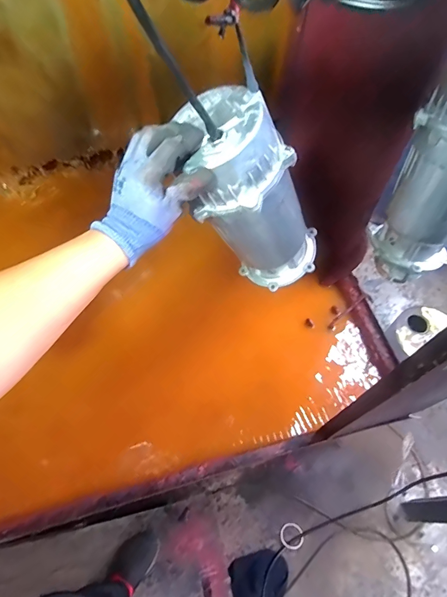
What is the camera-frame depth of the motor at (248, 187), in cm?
55.4
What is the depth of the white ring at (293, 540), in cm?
137.4
